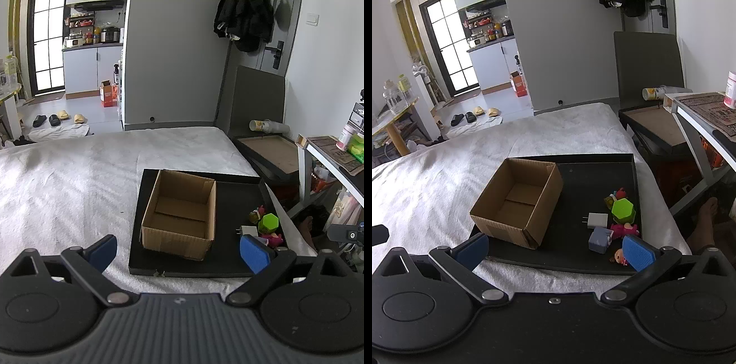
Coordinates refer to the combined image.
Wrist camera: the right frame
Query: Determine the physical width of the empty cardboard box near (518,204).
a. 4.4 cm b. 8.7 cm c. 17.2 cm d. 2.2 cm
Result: c. 17.2 cm
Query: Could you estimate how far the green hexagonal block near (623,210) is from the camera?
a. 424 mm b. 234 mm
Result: a. 424 mm
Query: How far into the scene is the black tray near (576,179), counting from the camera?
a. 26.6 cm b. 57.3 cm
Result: b. 57.3 cm
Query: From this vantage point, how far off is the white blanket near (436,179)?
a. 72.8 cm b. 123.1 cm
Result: a. 72.8 cm
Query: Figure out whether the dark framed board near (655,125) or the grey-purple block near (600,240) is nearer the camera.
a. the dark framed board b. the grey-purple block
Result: b. the grey-purple block
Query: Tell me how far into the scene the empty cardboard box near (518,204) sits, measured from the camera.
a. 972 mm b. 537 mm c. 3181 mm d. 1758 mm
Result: b. 537 mm
